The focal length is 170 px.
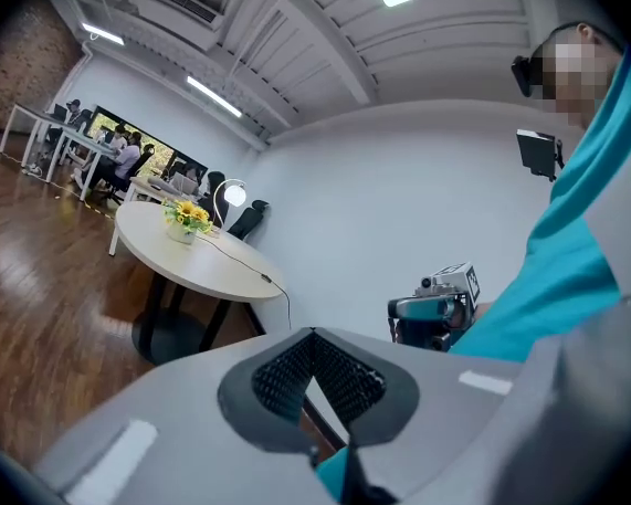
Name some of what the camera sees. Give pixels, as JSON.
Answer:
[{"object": "lamp", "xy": [231, 197]}]

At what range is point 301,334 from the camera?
3.62 inches

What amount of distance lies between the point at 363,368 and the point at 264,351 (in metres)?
0.046

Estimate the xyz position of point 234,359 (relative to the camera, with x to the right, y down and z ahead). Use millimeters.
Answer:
(-36, 49, 64)

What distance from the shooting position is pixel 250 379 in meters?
0.052

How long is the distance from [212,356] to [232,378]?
0.84 inches

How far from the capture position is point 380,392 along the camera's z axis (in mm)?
52

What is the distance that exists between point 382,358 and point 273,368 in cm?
5.0

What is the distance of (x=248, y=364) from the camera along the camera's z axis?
0.061m

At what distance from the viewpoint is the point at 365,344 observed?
0.264 ft

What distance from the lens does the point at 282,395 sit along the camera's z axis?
72 millimetres

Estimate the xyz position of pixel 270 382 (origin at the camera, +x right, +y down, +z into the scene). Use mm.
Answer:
(-20, 60, 64)

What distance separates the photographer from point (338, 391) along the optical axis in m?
0.076

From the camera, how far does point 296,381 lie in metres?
0.083

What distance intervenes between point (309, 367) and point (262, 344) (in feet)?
0.124
